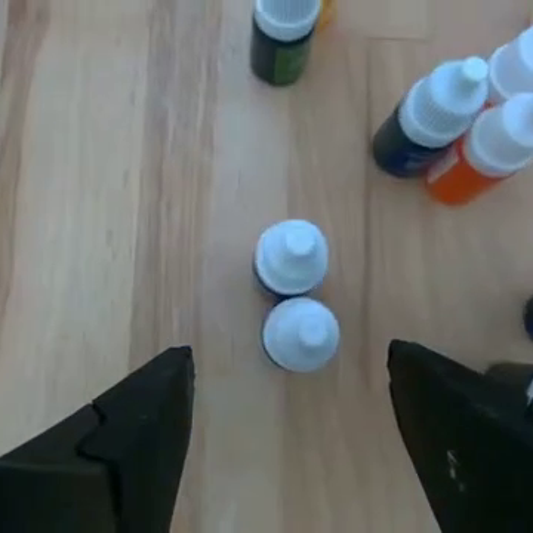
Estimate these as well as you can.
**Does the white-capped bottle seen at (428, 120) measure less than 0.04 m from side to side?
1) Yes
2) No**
1) Yes

